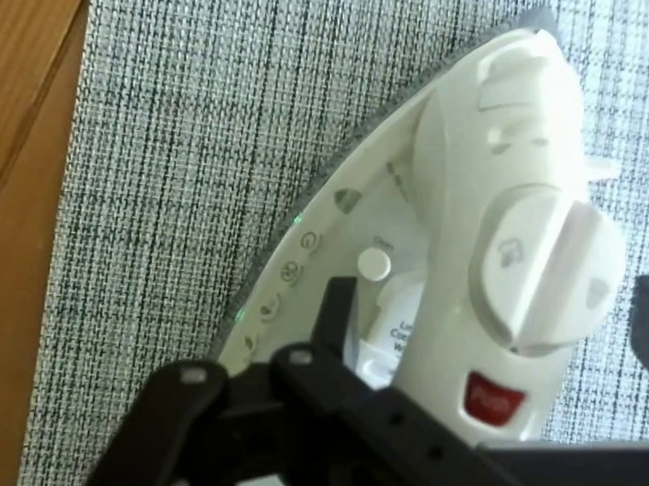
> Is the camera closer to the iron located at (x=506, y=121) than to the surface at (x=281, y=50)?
yes
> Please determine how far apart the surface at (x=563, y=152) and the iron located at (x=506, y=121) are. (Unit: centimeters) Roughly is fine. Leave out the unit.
2
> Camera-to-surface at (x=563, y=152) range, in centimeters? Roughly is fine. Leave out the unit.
14
